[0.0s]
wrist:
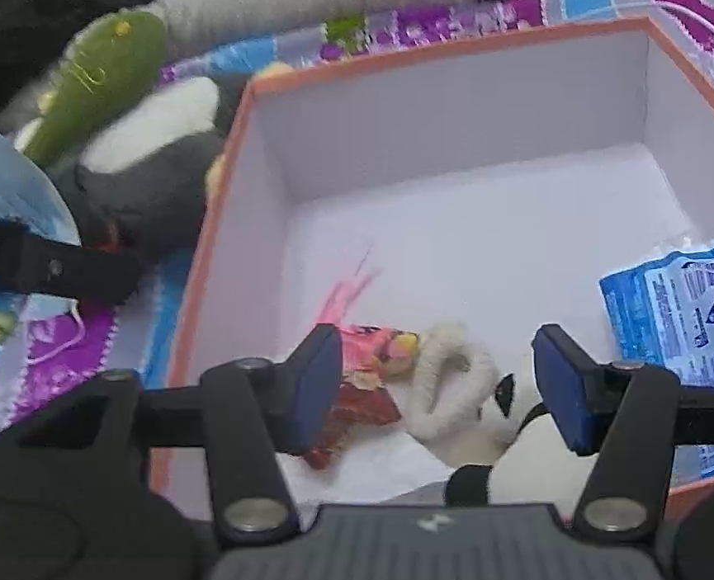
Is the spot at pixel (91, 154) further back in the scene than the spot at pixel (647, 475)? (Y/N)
Y
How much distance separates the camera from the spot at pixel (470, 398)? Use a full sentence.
The spot at pixel (470, 398) lies at roughly 330 mm from the camera.
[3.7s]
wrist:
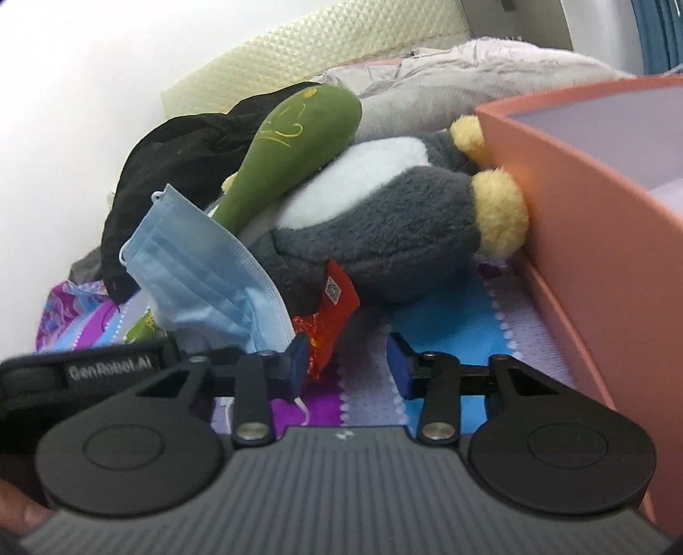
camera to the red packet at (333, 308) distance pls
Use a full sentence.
Measured from the camera, the red packet at (333, 308) is 205 mm away.
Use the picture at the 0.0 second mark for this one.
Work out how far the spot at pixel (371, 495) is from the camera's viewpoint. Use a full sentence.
The spot at pixel (371, 495) lies at roughly 317 mm from the camera.
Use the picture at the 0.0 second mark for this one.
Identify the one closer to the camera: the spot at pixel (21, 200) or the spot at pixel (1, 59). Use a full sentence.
Looking at the spot at pixel (21, 200) and the spot at pixel (1, 59), what sits nearer the lens is the spot at pixel (21, 200).
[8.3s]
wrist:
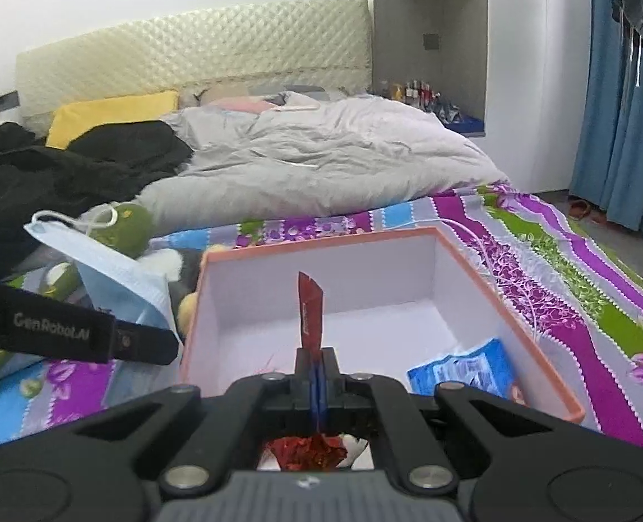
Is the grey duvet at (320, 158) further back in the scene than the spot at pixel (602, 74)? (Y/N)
N
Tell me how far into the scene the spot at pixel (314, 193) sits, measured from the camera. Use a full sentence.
From the lens, the spot at pixel (314, 193) is about 795 mm away.
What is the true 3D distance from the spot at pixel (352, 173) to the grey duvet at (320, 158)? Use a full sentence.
The spot at pixel (352, 173) and the grey duvet at (320, 158) sit about 119 mm from each other.
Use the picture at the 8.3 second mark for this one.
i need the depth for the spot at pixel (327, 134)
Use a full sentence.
The spot at pixel (327, 134) is at a depth of 1136 mm.
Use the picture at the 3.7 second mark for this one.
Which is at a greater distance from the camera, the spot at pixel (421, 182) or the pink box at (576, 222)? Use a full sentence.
Of the spot at pixel (421, 182) and the pink box at (576, 222), the more distant from the viewpoint is the spot at pixel (421, 182).
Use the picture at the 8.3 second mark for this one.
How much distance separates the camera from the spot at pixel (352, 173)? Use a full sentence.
The photo places the spot at pixel (352, 173) at a depth of 895 mm.
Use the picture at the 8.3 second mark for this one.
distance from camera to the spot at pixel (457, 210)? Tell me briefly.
The spot at pixel (457, 210) sits 819 mm from the camera.
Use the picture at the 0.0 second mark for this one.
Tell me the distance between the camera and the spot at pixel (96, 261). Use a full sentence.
The estimated depth of the spot at pixel (96, 261) from the camera is 199 mm.
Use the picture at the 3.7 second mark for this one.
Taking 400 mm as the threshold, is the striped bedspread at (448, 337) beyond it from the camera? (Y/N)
N
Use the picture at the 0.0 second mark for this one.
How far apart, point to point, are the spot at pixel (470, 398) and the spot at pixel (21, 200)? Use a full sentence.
The distance of the spot at pixel (470, 398) from the spot at pixel (21, 200) is about 393 mm.
